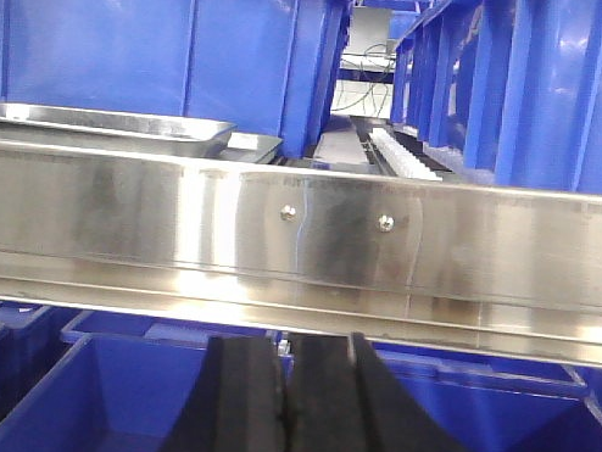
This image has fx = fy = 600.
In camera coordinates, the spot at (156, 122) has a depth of 53cm.
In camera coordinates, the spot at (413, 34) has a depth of 101cm.
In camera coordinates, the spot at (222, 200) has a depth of 33cm.
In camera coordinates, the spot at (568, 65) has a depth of 35cm.
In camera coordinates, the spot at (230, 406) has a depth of 9cm.
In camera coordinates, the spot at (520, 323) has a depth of 33cm.
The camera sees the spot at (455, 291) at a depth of 33cm.
